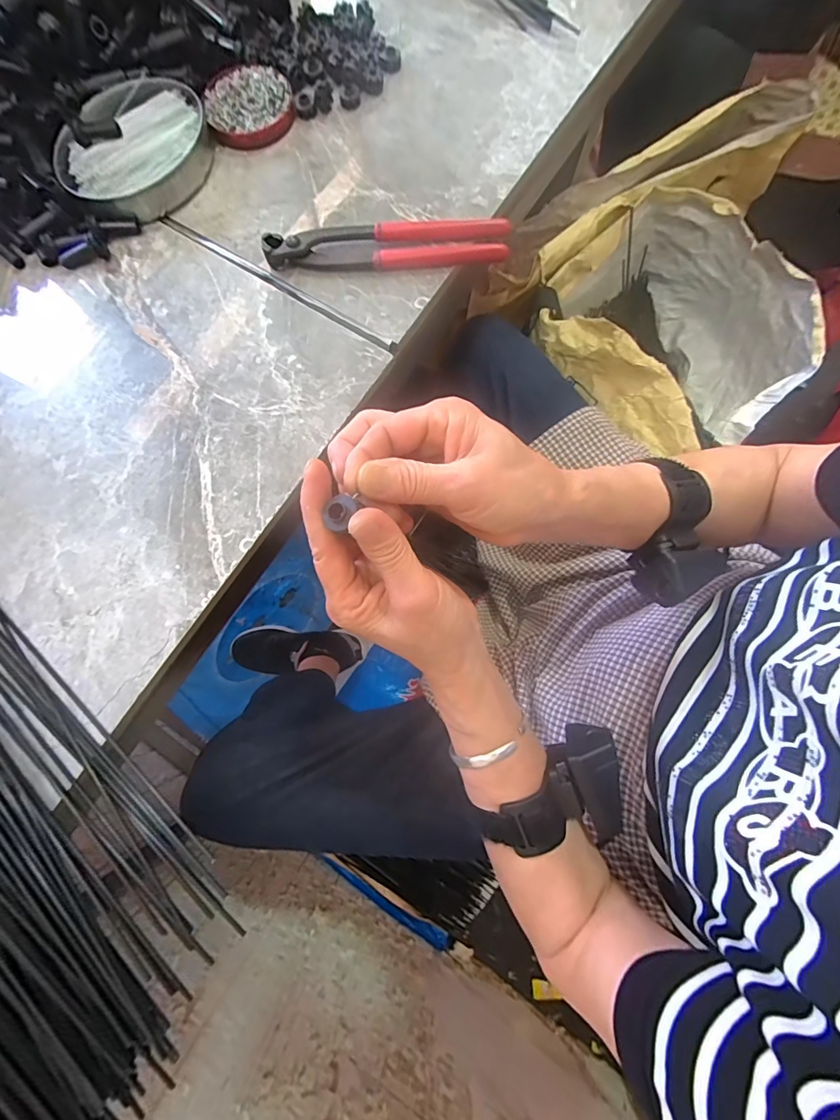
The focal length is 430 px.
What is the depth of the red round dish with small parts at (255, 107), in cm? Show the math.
Edge pixels: (204, 107), (294, 107)
True span ≈ 8.3 cm
Apparent span = 294 - 204 = 90 px
Depth = focal length · true span / apparent span = 430 · 8.3 / 90 = 39.7 cm
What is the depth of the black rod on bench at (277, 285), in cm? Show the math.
Edge pixels: (163, 218), (396, 350)
True span ≈ 22.9 cm
Apparent span = √((396 - 163)² + (350 - 218)²) = 268 px
Depth = focal length · true span / apparent span = 430 · 22.9 / 268 = 36.7 cm
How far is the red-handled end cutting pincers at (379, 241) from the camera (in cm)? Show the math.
Edge pixels: (263, 251), (506, 241)
True span ≈ 20.5 cm
Apparent span = √((506 - 263)² + (251 - 241)²) = 243 px
Depth = focal length · true span / apparent span = 430 · 20.5 / 243 = 36.3 cm
